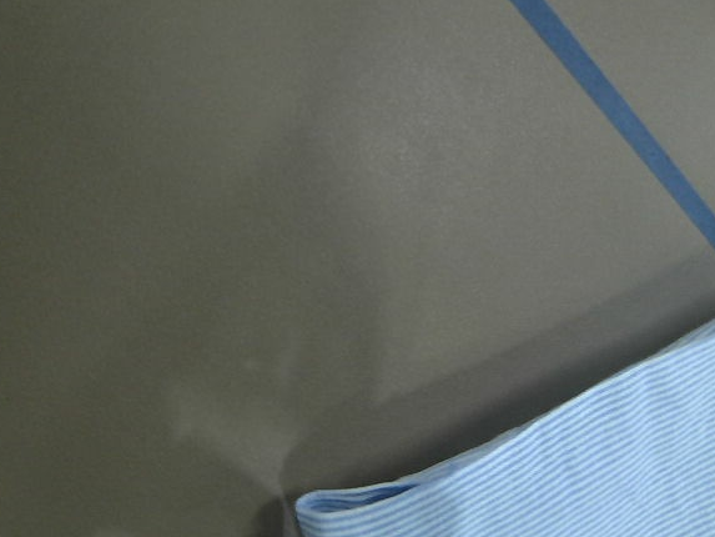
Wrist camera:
Between point 35,480 and point 473,412, what's closest to the camera?
=> point 35,480
Point 247,35 is how far from the camera?
=> 141mm
How far into the scene is point 665,405, counting from the camera?
=> 224mm
So how far is point 473,412 from point 40,520?
=> 123mm
Measure how far point 247,35 and point 125,157 are from each other.
=> 42mm
Point 40,520: more than 200mm from the lens or not? Write 1 for yes and 0 for no.
=> 0
